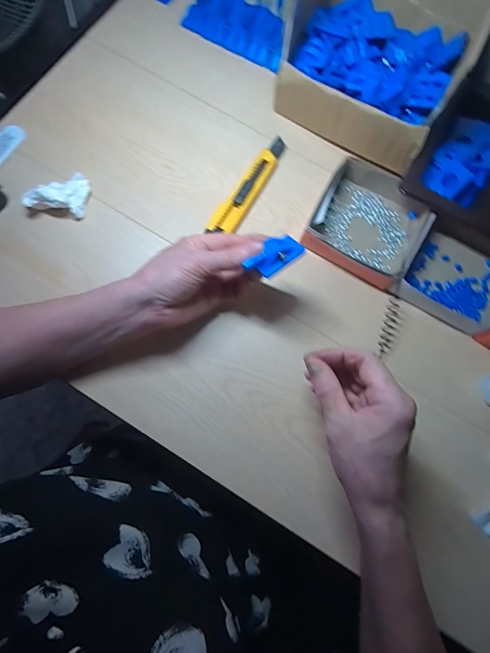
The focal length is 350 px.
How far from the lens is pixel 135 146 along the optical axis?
1.448 ft

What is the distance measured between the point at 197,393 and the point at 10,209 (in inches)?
12.25

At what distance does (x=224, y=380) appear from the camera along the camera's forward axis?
1.262 ft

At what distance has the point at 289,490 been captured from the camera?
362 mm

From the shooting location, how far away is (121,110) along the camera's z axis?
45.0 centimetres

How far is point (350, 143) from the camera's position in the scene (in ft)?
1.438

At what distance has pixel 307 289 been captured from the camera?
0.416 meters

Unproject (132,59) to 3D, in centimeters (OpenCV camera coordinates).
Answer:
(-15.1, -35.7, 46.9)

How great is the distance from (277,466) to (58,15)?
0.823m

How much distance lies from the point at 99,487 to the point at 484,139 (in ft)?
1.928

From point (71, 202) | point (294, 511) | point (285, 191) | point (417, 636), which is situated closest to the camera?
point (417, 636)

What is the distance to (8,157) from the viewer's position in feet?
1.400

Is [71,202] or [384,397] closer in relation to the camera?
[384,397]

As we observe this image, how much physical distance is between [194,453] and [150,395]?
7.7 cm

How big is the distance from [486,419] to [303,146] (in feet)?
1.300

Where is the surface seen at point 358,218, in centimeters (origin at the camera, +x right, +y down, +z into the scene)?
(14.1, -13.5, 43.7)

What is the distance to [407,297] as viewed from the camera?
1.288ft

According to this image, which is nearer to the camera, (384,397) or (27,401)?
(384,397)

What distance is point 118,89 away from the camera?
1.493 feet

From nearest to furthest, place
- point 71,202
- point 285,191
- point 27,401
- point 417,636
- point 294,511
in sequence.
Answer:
point 417,636 → point 294,511 → point 71,202 → point 285,191 → point 27,401

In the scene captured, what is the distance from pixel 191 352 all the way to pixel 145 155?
25.8 cm

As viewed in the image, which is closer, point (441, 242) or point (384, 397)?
point (384, 397)

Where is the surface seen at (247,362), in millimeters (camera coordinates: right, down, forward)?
(3, 40, 393)
